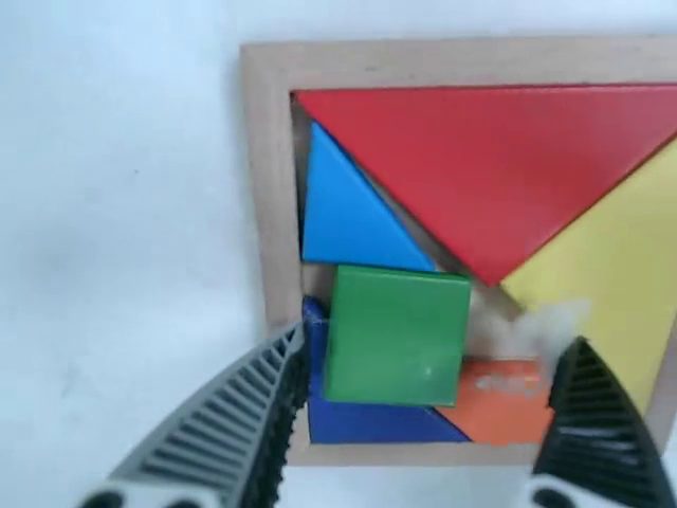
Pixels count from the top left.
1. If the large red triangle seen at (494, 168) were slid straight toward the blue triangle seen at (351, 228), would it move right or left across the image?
left
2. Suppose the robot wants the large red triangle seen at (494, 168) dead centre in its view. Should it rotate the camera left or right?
right
